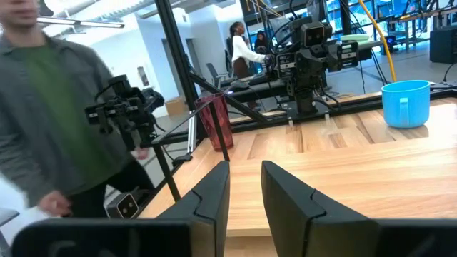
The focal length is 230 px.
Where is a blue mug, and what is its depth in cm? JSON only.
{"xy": [405, 93], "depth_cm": 48.1}
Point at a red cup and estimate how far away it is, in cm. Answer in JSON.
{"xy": [218, 98], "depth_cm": 64.2}
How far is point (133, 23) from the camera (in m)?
4.45
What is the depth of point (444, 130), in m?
0.47
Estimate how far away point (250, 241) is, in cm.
31.7
